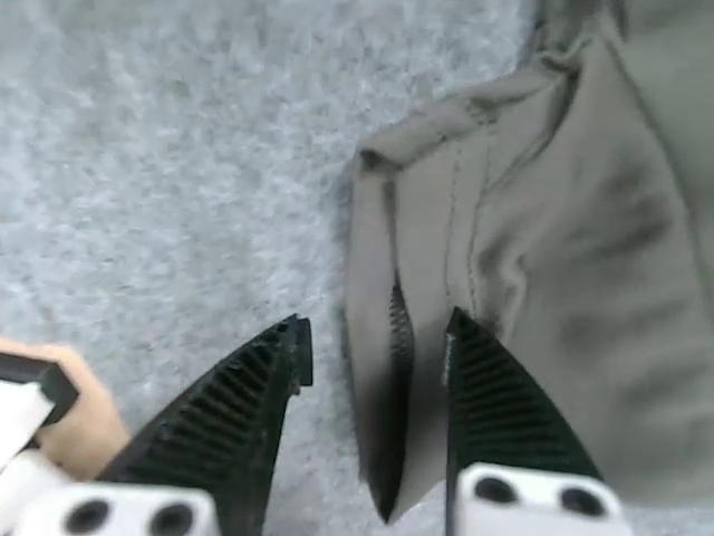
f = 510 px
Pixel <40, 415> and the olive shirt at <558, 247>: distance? 0.145 m
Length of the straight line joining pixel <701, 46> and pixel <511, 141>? 0.041 m
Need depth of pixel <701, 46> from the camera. 0.103 m
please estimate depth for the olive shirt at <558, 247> 0.124 m
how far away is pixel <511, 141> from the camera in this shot 0.110 m
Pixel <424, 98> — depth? 0.110 m
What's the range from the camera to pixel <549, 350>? 0.134 m
